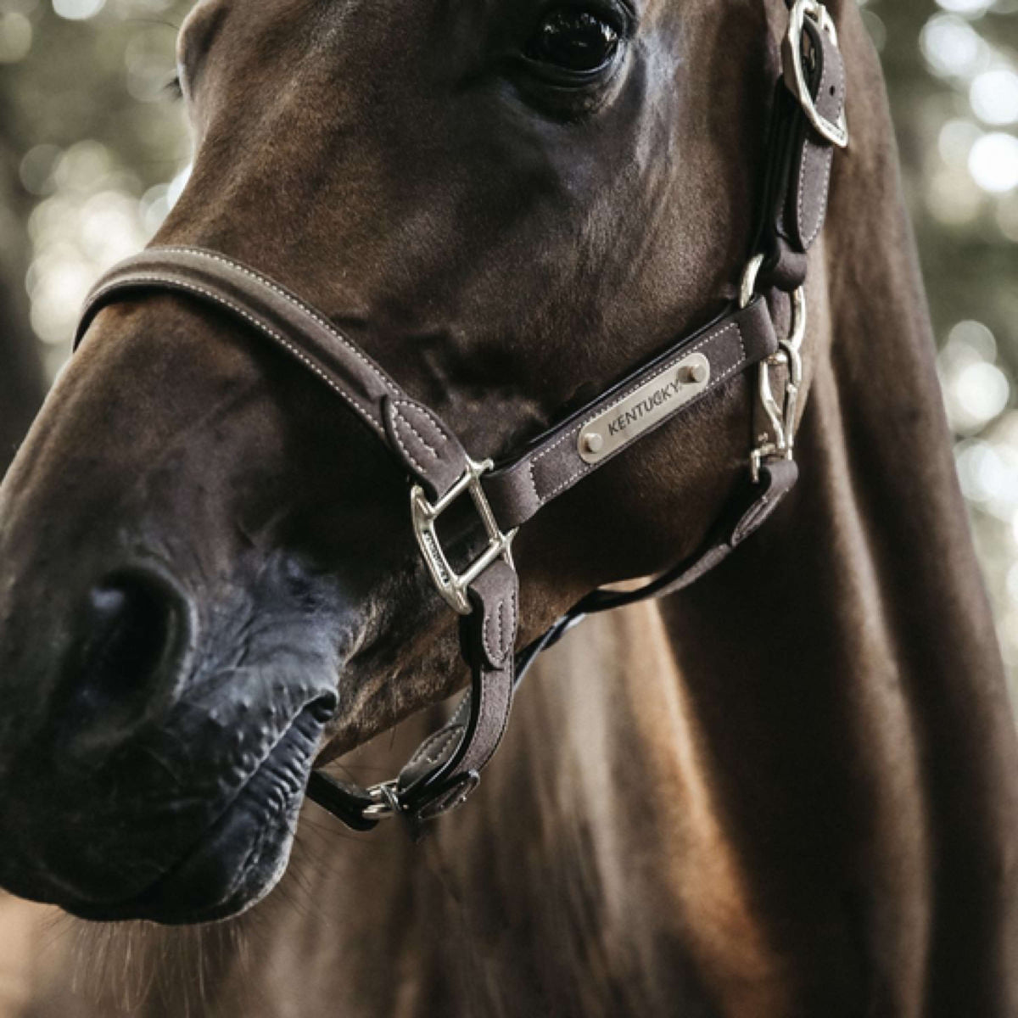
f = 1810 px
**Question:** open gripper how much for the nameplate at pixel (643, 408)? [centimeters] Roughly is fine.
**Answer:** 2

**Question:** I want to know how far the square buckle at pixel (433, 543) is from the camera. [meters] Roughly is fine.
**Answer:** 0.76

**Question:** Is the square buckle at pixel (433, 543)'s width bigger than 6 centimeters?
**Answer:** no

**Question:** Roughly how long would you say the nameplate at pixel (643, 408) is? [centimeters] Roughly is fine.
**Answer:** 7

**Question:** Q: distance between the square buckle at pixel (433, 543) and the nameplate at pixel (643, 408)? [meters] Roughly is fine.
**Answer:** 0.13

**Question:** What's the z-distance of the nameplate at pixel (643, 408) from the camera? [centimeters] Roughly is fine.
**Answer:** 83

